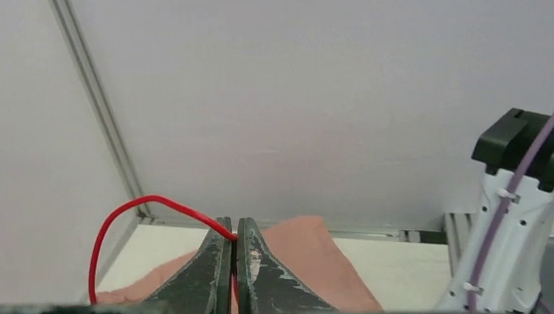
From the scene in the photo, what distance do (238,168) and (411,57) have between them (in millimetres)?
428

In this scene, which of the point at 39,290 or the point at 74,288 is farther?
the point at 74,288

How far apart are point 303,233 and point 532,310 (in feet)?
1.439

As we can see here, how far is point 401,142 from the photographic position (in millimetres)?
861

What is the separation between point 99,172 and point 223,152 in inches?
11.35

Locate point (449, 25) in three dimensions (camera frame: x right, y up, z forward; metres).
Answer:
(0.277, 0.212, 0.725)

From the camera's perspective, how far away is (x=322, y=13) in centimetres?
74.9

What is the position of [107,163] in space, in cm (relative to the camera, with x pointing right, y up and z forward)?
(-39.7, -1.6, 97.4)

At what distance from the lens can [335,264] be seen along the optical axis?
84.3 centimetres

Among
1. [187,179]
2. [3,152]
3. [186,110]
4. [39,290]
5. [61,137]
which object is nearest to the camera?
[3,152]

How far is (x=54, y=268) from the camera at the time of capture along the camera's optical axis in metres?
0.805

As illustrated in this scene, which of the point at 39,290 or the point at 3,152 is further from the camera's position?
the point at 39,290

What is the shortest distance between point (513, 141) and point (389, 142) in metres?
0.432

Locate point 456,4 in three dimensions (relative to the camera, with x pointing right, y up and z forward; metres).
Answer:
(0.280, 0.238, 0.705)

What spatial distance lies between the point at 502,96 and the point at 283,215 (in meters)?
0.513

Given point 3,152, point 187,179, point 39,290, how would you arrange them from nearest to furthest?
1. point 3,152
2. point 39,290
3. point 187,179

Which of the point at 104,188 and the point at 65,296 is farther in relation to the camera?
the point at 104,188

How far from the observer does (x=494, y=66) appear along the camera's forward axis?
29.46 inches

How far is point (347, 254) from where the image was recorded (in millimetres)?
885

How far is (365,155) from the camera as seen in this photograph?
2.926 ft

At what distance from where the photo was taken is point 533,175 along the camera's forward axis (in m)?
0.411

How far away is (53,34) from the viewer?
2.647 ft

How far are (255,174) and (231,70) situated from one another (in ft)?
0.828
